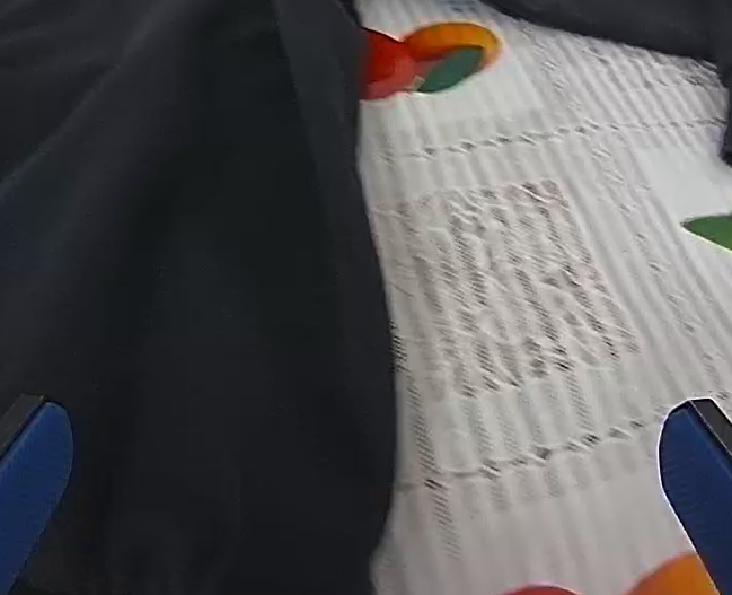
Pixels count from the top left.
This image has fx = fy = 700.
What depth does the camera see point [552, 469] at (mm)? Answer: 194 mm.
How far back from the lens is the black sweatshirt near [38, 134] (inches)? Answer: 9.2 in.
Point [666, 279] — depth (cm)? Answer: 23.4 cm.
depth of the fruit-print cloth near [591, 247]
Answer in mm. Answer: 240 mm.
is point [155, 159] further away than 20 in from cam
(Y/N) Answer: N.
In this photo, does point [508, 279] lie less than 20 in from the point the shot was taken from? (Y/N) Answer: Y.
